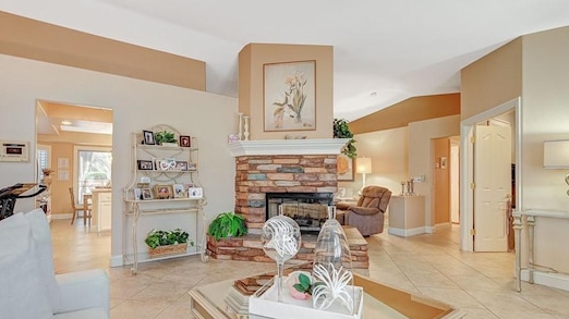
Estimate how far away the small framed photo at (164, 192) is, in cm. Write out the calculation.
Edges: (152, 191), (173, 191)
True size ~ 28.2 cm
Size in the image = 173 - 152 = 21 px
Focal length ~ 290 px
Depth = focal length * true size / size in the image = 290 * 28.2 / 21 = 389.4 cm
